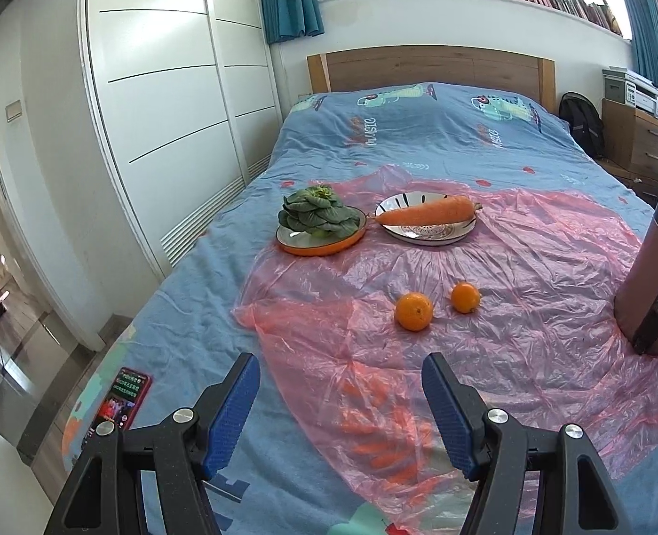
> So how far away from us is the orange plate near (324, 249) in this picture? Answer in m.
0.468 m.
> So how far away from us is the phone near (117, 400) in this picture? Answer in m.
0.296 m.
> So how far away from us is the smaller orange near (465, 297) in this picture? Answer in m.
0.322 m.
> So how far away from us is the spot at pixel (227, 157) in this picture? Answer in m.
1.217 m.
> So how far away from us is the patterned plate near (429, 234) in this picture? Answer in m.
0.463 m.
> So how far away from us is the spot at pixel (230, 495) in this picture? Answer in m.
0.193 m.
